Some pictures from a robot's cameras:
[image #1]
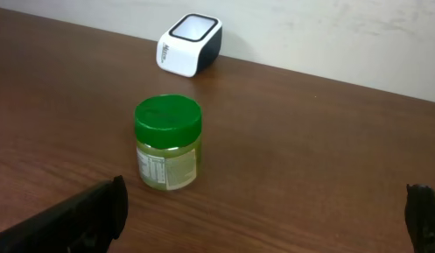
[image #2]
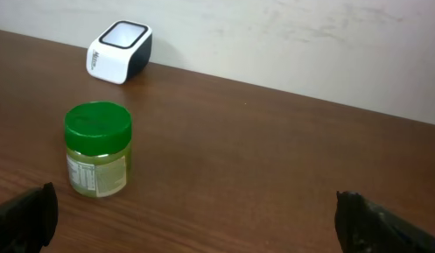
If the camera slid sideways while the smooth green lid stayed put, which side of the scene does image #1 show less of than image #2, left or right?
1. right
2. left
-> 1
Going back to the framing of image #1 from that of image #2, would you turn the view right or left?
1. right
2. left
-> 2
